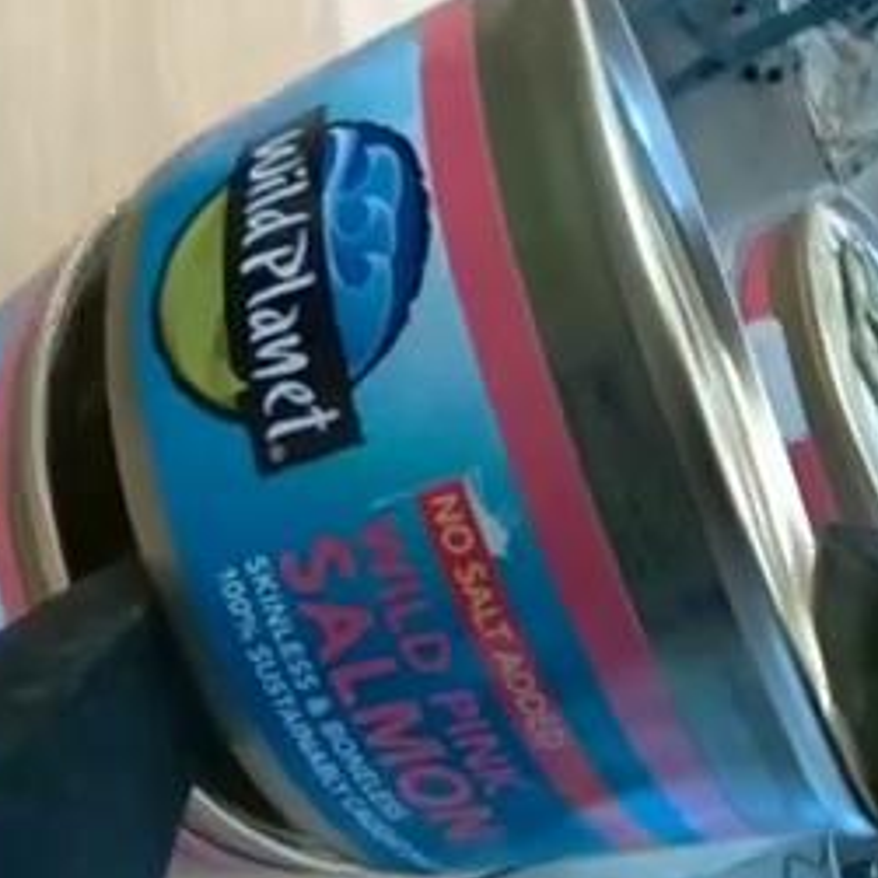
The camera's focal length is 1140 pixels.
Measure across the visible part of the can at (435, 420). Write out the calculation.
Real size ≈ 7.2 cm
Endpoints: (317, 75), (584, 852)
Size in pixels = sqrt((584 - 317)^2 + (852 - 75)^2) = 822 px
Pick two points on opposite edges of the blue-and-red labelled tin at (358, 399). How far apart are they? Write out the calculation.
Real size ≈ 7.2 cm
Endpoints: (244, 114), (542, 858)
Size in pixels = sqrt((542 - 244)^2 + (858 - 114)^2) = 801 px
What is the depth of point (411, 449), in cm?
8.4
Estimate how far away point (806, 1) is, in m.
3.330
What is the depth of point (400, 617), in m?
0.086
